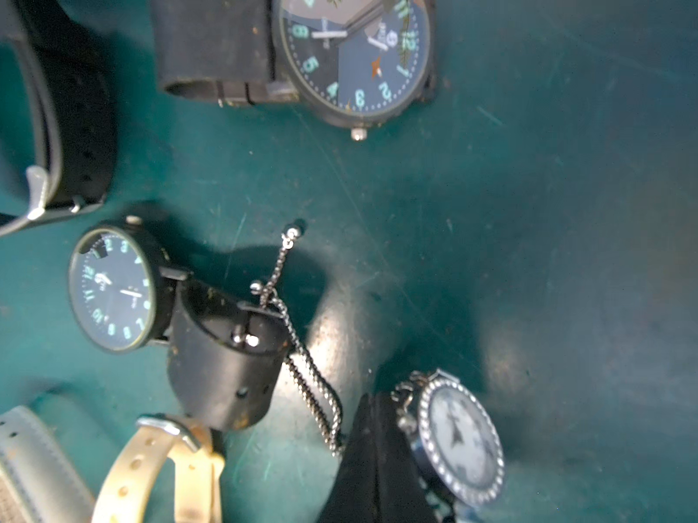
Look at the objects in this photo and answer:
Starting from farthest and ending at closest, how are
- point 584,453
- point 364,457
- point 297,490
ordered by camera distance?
1. point 297,490
2. point 584,453
3. point 364,457

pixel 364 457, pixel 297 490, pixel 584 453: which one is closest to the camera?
pixel 364 457

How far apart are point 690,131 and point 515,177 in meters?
0.047

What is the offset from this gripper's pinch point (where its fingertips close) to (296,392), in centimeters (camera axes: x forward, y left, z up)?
(1.3, 2.5, 0.3)

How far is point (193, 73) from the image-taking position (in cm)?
7.8

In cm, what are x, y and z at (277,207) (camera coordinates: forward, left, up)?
(10.0, 2.4, 1.7)

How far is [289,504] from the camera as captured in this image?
117 millimetres

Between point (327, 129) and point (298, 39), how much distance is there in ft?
0.084

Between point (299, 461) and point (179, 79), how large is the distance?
12.2 cm

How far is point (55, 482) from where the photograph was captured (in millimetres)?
111

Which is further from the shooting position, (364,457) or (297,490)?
(297,490)

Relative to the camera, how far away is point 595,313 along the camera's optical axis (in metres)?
0.086

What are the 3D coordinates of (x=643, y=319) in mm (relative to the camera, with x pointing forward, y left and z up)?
(84, -90, -17)

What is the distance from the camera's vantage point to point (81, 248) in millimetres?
103

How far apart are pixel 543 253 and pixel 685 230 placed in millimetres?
39

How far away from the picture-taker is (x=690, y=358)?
0.083 m

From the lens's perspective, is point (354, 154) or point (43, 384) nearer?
point (354, 154)

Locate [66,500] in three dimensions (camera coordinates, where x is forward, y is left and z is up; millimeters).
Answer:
(110, 96, -76)

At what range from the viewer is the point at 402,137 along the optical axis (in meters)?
0.089

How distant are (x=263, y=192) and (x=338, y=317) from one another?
4.7cm

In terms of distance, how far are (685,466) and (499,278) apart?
0.080 meters

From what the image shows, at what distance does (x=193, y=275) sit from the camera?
99mm

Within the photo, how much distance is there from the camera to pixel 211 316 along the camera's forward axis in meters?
0.093

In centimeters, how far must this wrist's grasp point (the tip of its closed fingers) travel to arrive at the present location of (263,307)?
4.8

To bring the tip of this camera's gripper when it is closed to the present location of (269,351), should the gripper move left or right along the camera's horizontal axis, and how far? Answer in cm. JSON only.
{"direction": "left", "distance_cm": 2.8}

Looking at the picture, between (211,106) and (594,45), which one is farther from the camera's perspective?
(211,106)

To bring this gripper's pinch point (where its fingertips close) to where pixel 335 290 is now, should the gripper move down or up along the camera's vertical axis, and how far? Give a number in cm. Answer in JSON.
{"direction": "up", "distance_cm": 3.8}
